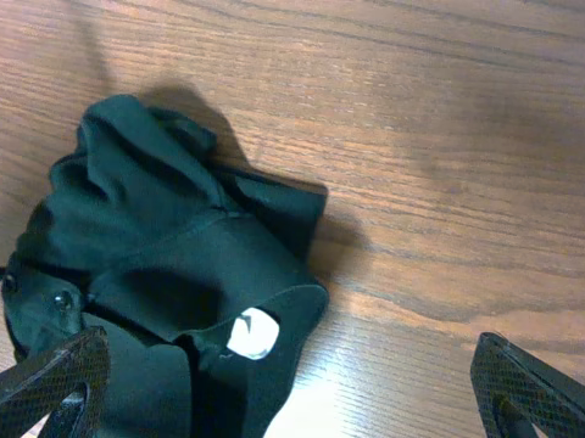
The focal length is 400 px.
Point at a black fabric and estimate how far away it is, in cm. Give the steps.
Position in the image: (166, 237)
Edges: (29, 223), (300, 350)
Size in the image = sqrt((300 - 29)^2 + (350 - 223)^2) = 299 px
Physical size: about 21.9 cm
Distance from the camera = focal length * physical size / size in the image = 400 * 21.9 / 299 = 29.3 cm
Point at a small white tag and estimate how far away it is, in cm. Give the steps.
Position in the image: (255, 327)
Edges: (245, 355), (263, 311)
Size in the image = sqrt((263 - 245)^2 + (355 - 311)^2) = 48 px
Physical size: about 3.3 cm
Distance from the camera = focal length * physical size / size in the image = 400 * 3.3 / 48 = 27.5 cm
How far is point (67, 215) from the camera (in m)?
0.281
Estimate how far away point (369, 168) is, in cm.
28.1
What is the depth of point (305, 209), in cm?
28.5
